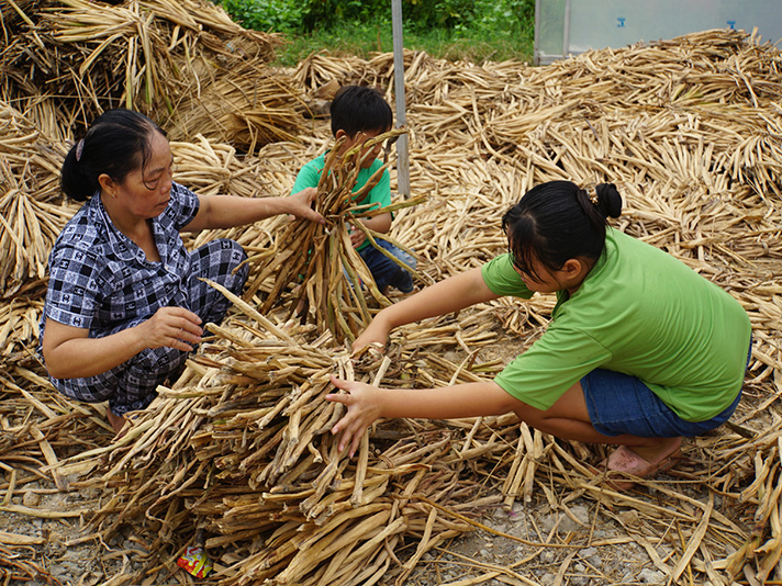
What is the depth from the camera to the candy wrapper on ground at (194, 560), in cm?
191.2
